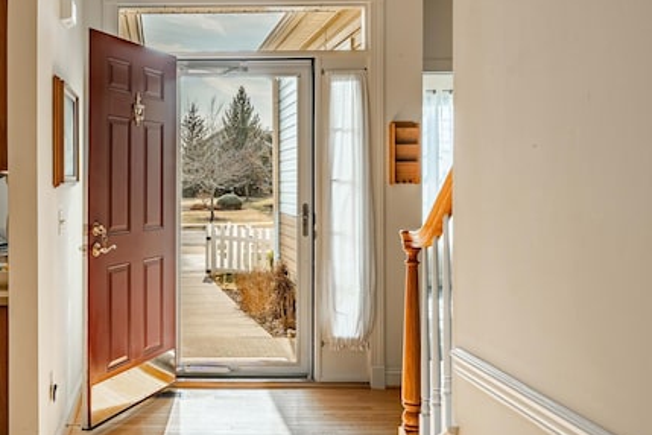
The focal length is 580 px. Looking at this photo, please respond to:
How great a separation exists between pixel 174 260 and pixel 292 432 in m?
1.36

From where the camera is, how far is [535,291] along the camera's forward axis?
4.43 feet

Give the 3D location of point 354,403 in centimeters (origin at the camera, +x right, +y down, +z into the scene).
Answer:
(17, 111, 353)

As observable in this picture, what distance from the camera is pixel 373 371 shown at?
3802mm

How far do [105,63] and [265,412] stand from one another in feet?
7.01

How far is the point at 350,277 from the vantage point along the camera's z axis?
12.5 ft

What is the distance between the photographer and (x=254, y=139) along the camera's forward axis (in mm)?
3923

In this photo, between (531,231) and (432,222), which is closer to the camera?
(531,231)

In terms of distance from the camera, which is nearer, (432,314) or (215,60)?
(432,314)

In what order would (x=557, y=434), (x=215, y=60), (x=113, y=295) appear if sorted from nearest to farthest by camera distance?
(x=557, y=434) < (x=113, y=295) < (x=215, y=60)

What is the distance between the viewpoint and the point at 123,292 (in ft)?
10.7

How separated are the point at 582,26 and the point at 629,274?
0.49 metres

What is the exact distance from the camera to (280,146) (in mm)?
3935

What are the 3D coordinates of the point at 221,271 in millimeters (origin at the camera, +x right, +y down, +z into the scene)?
(-719, 367, 3950)

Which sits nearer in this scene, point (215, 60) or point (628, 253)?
point (628, 253)

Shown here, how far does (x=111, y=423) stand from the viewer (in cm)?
313

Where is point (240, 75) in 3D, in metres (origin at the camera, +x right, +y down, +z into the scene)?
(-0.57, -0.95, 3.83)

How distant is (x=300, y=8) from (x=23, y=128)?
2.06 m

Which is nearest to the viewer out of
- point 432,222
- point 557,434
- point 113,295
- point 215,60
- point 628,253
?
point 628,253

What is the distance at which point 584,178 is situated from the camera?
1169 mm

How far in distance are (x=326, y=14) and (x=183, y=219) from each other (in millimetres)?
1676

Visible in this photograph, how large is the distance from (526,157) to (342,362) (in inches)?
108

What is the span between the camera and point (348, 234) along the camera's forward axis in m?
3.79
